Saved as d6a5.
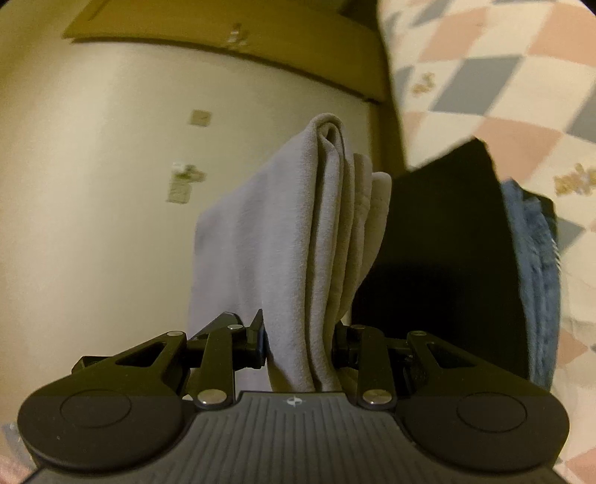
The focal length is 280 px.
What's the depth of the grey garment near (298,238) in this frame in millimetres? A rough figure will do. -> The camera sees the grey garment near (298,238) at a depth of 93 millimetres.
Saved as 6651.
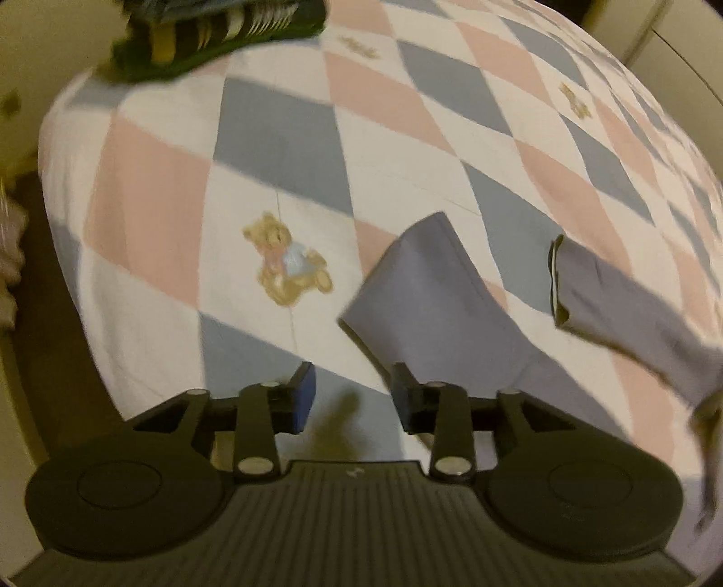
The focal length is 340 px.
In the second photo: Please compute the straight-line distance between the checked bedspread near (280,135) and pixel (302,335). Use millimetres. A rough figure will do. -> Straight-line distance, the checked bedspread near (280,135) to pixel (302,335): 184 millimetres.
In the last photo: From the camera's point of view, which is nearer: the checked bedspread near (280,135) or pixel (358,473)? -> Looking at the checked bedspread near (280,135) and pixel (358,473), the camera sits closer to pixel (358,473).
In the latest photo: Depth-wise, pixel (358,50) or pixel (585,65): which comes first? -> Of pixel (585,65) and pixel (358,50), the one nearer the lens is pixel (358,50).
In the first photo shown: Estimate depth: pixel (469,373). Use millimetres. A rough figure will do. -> The z-distance from the camera to pixel (469,373) is 62 millimetres.
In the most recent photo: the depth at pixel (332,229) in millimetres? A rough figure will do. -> Along the camera's viewing axis, pixel (332,229) is 247 millimetres out.
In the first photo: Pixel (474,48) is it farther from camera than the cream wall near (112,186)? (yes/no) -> No
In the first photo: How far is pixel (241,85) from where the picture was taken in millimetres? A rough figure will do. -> From where the picture was taken, pixel (241,85) is about 1154 millimetres away.
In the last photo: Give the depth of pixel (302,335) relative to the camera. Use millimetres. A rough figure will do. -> Pixel (302,335) is at a depth of 216 millimetres.
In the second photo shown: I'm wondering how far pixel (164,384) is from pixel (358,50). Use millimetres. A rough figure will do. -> Pixel (358,50) and pixel (164,384) sit about 411 millimetres from each other.
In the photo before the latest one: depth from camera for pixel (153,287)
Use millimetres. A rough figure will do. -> Pixel (153,287) lies at roughly 970 millimetres from the camera.
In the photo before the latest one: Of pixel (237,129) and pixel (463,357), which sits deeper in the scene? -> Between pixel (237,129) and pixel (463,357), the more distant from the lens is pixel (237,129).
